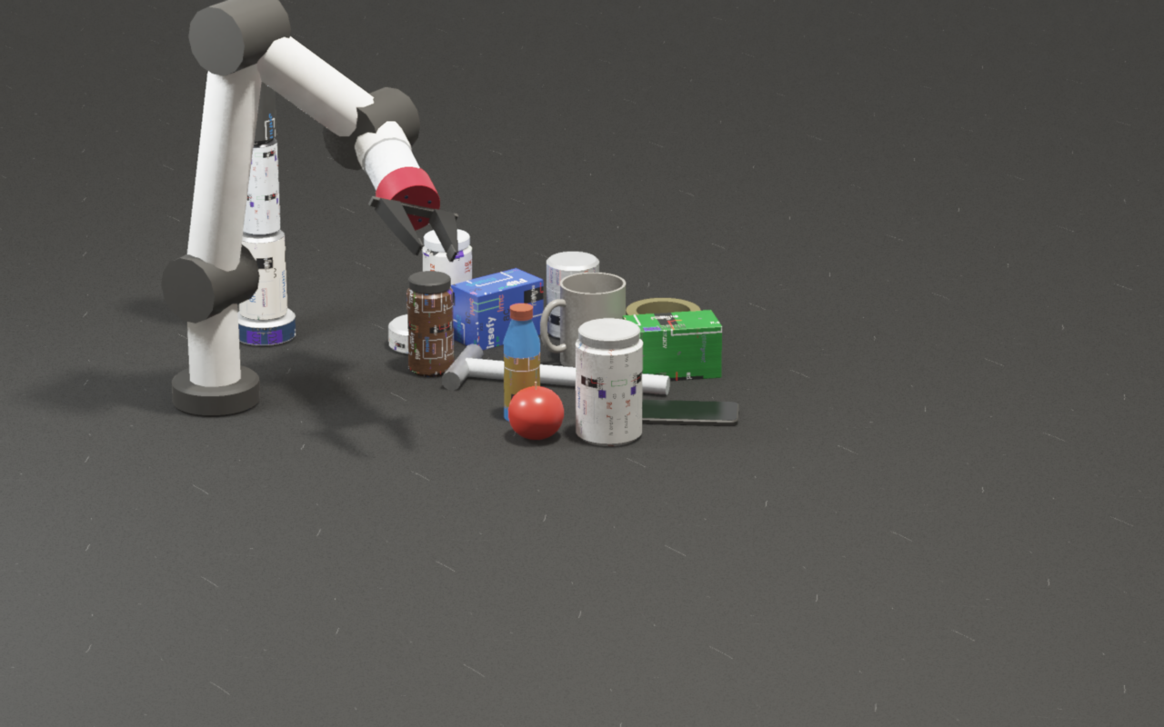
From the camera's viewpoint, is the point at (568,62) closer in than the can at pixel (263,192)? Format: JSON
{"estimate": false}
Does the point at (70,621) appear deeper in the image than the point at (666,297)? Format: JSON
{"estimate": false}
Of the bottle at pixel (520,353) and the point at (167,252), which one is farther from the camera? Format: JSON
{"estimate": "point at (167,252)"}
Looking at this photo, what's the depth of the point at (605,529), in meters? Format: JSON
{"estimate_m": 3.65}
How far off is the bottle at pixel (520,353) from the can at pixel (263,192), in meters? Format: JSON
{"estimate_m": 0.48}
